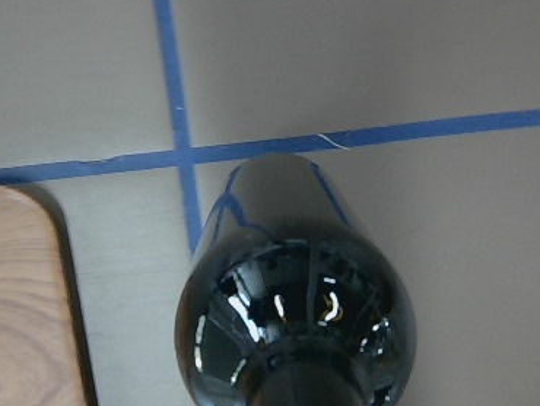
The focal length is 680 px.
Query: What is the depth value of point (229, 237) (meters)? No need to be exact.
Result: 0.20 m
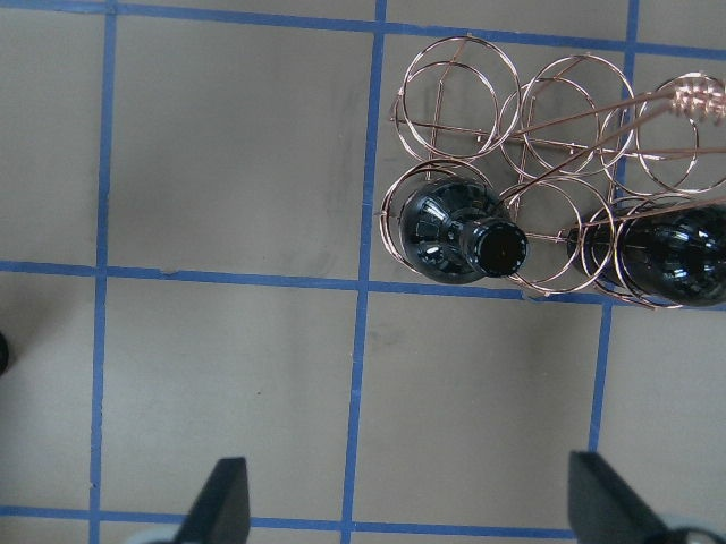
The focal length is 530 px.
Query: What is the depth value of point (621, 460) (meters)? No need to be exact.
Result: 0.52 m
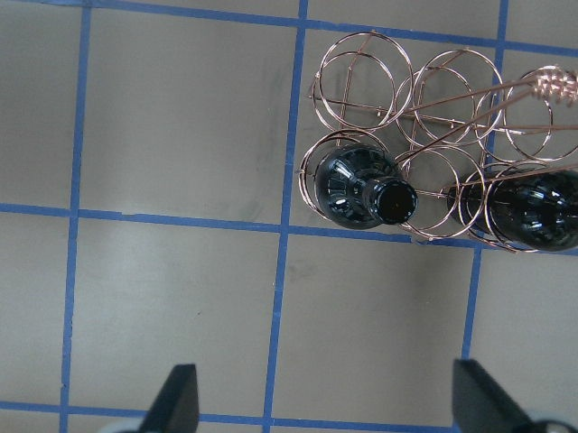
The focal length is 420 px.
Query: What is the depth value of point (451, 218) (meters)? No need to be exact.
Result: 0.49 m
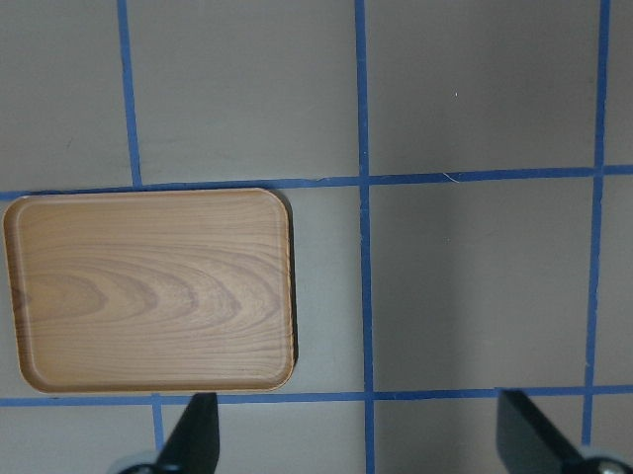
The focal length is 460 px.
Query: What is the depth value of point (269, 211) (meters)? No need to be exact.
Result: 0.49 m
